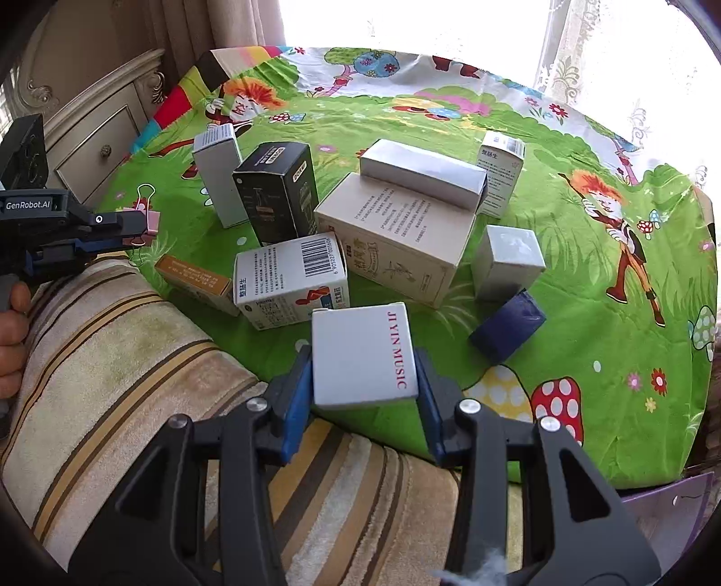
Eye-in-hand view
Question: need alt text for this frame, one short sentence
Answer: A gripper works above small boxes scattered on a cartoon-print cloth.

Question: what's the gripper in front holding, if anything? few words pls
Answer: white box marked JIYIN MUSIC

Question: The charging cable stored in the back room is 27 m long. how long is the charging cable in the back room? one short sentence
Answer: The charging cable is 27 m long.

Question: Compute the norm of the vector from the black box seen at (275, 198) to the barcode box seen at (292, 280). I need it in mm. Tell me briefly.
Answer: Around 51 millimeters.

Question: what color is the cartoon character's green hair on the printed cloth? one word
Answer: Orange

